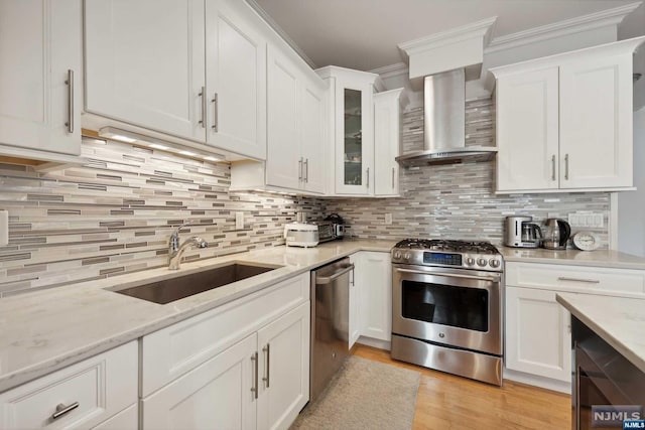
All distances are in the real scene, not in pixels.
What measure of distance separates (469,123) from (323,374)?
8.02 feet

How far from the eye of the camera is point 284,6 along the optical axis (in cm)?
188

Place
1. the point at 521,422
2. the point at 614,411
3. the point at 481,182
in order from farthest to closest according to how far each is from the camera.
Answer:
1. the point at 481,182
2. the point at 521,422
3. the point at 614,411

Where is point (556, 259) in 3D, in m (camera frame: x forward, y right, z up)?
(1.74, 1.53, -0.29)

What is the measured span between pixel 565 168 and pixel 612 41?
1.09 metres

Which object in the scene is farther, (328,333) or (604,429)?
(328,333)

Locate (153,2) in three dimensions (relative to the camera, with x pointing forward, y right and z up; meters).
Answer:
(1.02, -0.65, 0.82)

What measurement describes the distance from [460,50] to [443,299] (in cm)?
202

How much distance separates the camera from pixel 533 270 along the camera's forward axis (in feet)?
5.90

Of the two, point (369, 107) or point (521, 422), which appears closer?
point (521, 422)

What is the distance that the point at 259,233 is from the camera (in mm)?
2094

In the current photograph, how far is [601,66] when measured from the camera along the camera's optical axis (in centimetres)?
186

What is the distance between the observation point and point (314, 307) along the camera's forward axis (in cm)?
159

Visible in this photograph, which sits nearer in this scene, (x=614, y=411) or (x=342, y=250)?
(x=614, y=411)

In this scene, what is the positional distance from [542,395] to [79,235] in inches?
111

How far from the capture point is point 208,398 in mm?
926

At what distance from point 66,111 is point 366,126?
2.14 metres

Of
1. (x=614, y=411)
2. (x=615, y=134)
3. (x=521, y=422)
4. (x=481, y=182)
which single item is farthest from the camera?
(x=481, y=182)

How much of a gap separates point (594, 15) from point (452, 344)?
8.83 ft

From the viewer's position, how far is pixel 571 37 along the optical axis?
2.15 meters

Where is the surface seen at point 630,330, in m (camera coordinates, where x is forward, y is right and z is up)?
(0.65, 0.75, -0.28)

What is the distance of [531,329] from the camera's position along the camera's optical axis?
182cm

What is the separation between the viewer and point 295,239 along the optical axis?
2.22 metres
